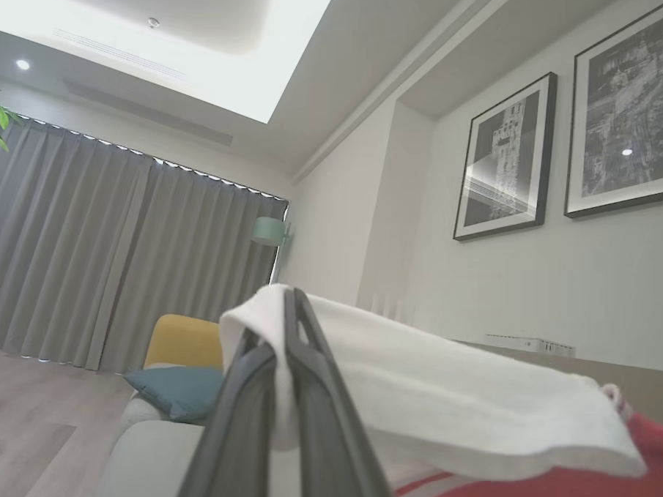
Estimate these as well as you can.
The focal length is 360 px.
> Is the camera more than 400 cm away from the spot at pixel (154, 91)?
no
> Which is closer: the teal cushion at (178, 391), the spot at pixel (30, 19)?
That's the teal cushion at (178, 391).
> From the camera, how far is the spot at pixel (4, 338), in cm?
It's about 259.5 cm away.
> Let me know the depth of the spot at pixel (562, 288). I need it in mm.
Roughly 1215 mm from the viewpoint.
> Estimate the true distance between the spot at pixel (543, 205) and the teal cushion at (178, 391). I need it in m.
1.540 m
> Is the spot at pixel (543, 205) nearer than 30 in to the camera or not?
no
